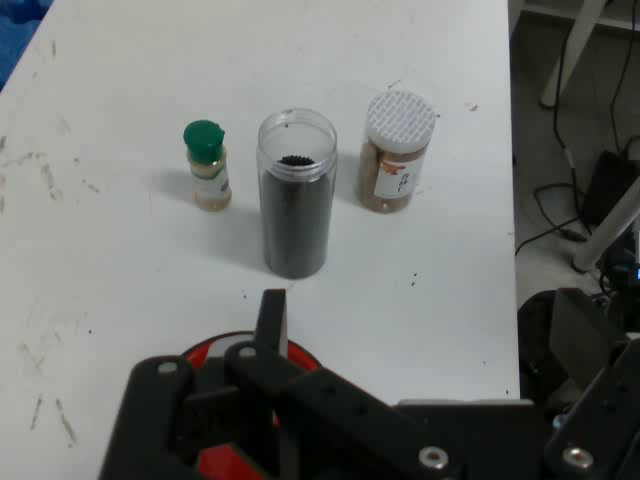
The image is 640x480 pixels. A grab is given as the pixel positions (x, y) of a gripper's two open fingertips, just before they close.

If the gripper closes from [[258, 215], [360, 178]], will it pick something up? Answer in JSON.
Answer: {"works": false, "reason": "slips"}

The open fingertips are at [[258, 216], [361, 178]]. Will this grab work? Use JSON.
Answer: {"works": false, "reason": "slips"}

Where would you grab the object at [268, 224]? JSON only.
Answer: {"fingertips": [[245, 162], [349, 165]]}

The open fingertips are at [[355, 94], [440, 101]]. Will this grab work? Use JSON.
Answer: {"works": false, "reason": "misses"}

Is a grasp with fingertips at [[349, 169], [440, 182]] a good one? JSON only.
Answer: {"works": false, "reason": "slips"}

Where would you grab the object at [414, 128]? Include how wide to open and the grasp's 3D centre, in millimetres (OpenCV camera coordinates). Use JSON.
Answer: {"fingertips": [[353, 129], [439, 147]], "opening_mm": 84, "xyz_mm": [73, -98, 583]}

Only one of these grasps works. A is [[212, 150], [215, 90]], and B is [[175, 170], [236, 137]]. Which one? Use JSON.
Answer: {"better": "B", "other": "finger_hits_object"}

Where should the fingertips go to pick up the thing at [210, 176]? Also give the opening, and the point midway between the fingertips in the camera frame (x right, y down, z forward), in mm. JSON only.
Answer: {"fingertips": [[176, 159], [238, 150]], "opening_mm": 59, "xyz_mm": [-108, -82, 582]}

